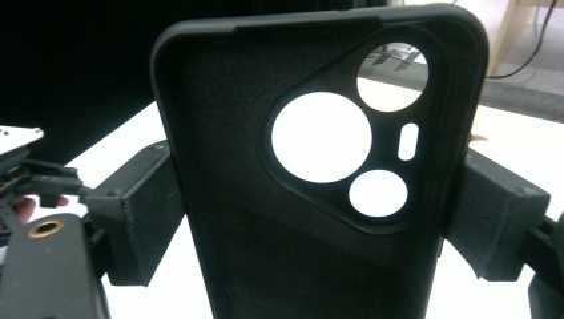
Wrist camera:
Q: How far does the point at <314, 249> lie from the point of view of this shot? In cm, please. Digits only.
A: 9.4
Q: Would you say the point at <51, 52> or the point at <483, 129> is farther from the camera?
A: point at <51, 52>
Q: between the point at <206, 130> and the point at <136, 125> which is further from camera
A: point at <136, 125>
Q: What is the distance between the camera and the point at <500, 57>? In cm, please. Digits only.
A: 137.5
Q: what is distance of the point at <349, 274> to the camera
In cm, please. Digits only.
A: 9.6
